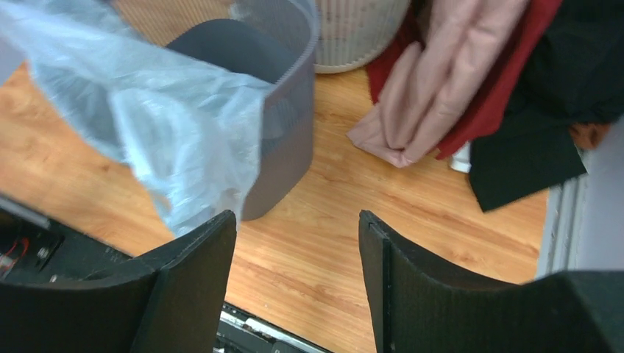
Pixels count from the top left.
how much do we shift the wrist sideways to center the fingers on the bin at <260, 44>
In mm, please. Left by 63 millimeters
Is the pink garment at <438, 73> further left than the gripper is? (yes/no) No
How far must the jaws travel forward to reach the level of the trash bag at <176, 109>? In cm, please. 10 centimeters
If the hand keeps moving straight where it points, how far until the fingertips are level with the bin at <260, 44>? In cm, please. 35 centimeters
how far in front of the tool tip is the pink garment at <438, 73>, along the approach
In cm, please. 21 centimeters
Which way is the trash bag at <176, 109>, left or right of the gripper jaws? Left
